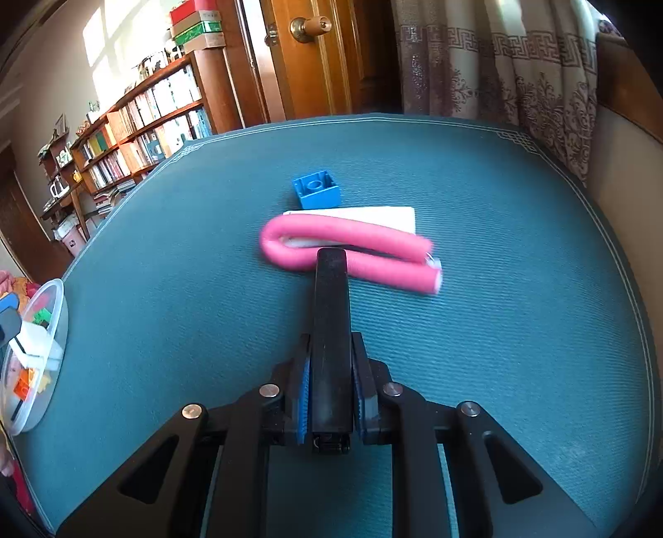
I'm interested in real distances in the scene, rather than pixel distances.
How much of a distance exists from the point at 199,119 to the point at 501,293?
138.9cm

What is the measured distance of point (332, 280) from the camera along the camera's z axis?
0.123 meters

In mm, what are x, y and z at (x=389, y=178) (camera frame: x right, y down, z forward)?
(61, -94, 228)

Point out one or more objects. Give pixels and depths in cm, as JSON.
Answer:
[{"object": "wooden door", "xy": [315, 58], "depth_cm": 44.5}, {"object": "black brush", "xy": [330, 331], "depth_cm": 10.4}]

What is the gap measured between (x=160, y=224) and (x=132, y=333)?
0.157 metres

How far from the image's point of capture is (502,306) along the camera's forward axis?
12.4 cm

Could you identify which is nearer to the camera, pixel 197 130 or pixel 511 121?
pixel 511 121

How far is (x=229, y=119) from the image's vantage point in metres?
1.028

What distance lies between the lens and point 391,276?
0.140 m

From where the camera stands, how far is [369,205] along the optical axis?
0.203 metres

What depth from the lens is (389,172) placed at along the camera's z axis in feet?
0.776

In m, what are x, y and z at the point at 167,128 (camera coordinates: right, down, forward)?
(-0.884, -0.820, 1.021)

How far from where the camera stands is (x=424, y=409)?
0.066 metres

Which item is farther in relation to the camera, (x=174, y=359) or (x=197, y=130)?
(x=197, y=130)

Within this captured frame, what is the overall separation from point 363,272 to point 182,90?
4.549 ft

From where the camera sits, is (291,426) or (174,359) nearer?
(291,426)

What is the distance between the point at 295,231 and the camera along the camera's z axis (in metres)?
0.153

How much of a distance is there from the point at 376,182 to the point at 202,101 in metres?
1.130
